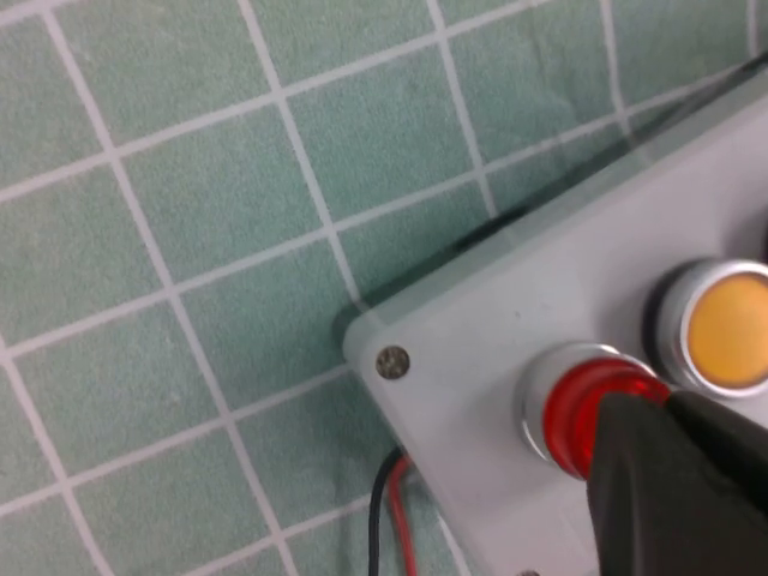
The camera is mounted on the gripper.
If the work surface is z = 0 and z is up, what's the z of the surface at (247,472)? 0.0 inches
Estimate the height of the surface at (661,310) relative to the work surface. 2.7 inches
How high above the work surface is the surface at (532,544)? 2.5 inches
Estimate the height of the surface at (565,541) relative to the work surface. 2.5 inches
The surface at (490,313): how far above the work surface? 2.5 inches
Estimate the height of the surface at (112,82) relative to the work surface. 0.0 inches
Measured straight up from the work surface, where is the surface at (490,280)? 2.5 inches
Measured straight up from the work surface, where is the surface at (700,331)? 2.9 inches
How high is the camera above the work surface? 8.1 inches
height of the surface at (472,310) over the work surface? 2.5 inches
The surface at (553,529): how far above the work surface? 2.5 inches
